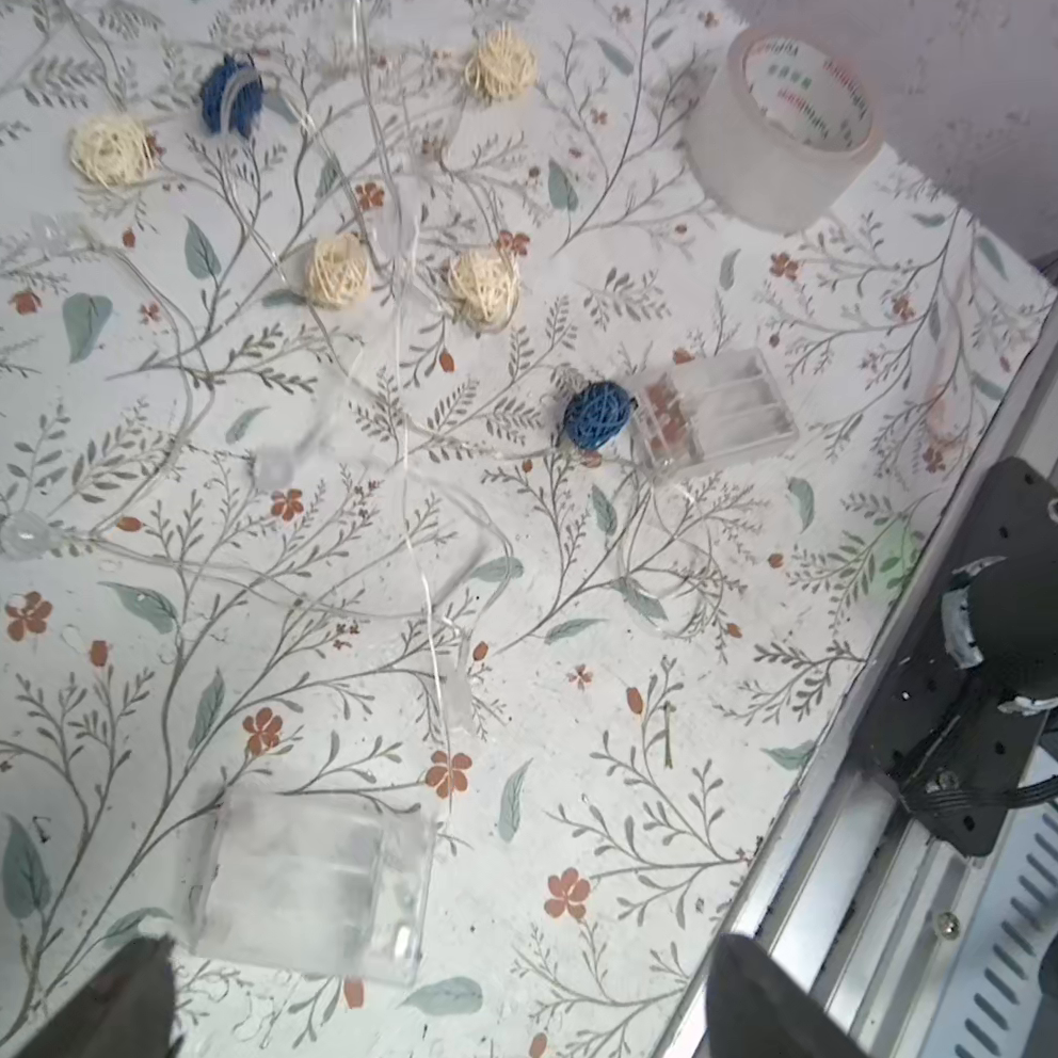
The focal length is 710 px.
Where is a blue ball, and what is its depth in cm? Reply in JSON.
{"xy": [602, 406], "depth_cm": 32.0}
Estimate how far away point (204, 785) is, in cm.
26.1
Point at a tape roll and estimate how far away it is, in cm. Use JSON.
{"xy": [786, 140], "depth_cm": 36.9}
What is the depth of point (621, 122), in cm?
40.8
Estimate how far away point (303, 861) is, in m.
0.259
